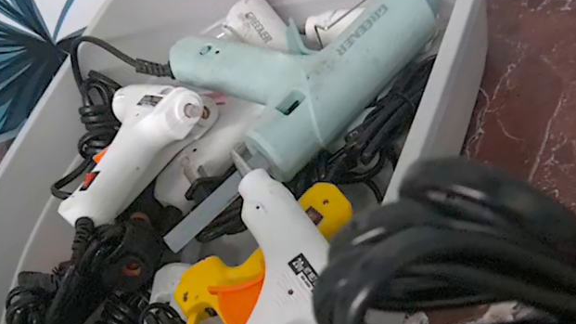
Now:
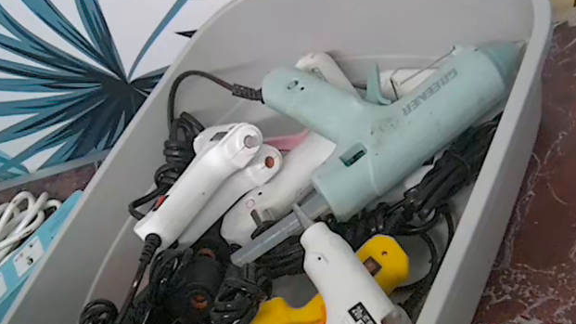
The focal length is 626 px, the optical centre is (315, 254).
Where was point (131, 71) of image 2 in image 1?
[55, 31]
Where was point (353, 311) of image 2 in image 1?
[294, 263]
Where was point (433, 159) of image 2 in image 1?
[376, 99]
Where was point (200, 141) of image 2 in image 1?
[123, 105]
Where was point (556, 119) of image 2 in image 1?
[504, 51]
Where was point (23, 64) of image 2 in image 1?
out of view
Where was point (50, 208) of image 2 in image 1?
out of view
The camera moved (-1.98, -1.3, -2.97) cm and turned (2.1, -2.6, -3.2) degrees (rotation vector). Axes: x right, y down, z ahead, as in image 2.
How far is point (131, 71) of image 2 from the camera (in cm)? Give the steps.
In image 1: (55, 31)
Lens distortion: small, but non-square pixels can throw off triangulation
Depth by eye: about 65.2 cm
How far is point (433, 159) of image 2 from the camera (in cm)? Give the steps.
In image 1: (376, 99)
Lens distortion: small, but non-square pixels can throw off triangulation
Depth by eye: about 42.0 cm
